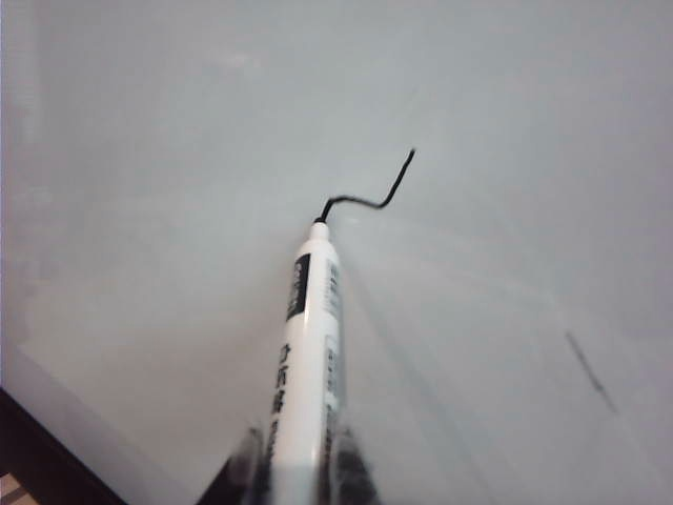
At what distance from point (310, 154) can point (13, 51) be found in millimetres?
216

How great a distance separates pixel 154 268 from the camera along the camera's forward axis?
250mm

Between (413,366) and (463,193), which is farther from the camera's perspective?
(413,366)

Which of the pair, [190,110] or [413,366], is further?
[190,110]

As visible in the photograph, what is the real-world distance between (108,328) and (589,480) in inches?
10.33

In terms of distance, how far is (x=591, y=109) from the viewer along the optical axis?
0.125 metres

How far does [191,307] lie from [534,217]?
171 millimetres

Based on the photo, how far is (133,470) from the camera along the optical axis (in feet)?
1.063

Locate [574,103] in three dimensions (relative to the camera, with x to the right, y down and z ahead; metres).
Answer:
(0.061, -0.039, 0.127)

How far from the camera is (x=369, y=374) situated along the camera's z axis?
18.8 centimetres

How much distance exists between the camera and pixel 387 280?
0.172 meters

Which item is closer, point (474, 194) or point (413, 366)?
point (474, 194)

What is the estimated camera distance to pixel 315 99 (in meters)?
0.170

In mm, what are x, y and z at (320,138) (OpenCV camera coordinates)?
(-8, -41, 173)

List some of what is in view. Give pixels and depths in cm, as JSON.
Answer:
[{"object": "pen", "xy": [311, 357], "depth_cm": 10.8}, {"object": "faint short dark slanted scratch", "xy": [589, 374], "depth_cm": 14.2}, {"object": "board", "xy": [159, 159], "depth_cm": 22.5}]

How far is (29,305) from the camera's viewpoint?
1.138 ft

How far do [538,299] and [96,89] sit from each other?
8.87 inches

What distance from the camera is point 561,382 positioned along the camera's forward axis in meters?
0.147
